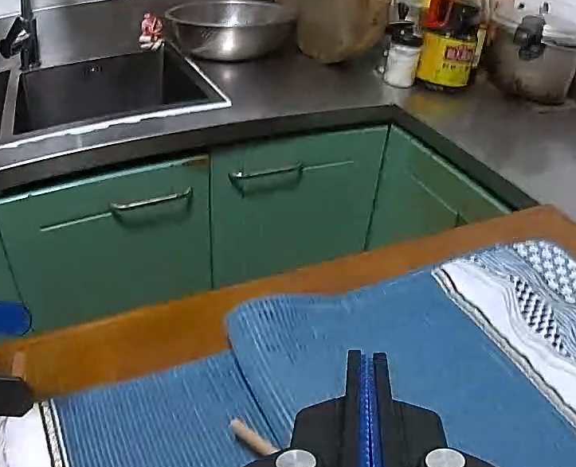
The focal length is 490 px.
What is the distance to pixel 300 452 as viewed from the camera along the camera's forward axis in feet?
0.263

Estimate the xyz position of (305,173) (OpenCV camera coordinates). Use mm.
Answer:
(30, -105, 859)

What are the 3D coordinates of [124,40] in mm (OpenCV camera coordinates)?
(-385, -437, 1022)

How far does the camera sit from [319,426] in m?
0.094

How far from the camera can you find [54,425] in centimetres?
29.5

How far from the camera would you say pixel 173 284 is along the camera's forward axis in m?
0.854

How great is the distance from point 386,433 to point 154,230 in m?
0.722

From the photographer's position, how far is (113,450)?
0.287 meters

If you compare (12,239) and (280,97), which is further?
(280,97)

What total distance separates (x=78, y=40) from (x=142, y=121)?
449 millimetres

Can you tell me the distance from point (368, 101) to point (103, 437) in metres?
0.723

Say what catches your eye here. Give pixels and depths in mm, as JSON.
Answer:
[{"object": "sink", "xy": [81, 93], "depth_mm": 958}]

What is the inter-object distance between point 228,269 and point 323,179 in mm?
239

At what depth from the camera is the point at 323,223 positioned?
3.128 ft

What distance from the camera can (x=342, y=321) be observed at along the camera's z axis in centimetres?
37.6

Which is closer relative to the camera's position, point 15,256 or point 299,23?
point 15,256

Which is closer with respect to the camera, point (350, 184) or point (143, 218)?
point (143, 218)

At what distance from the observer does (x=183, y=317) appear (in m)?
0.395
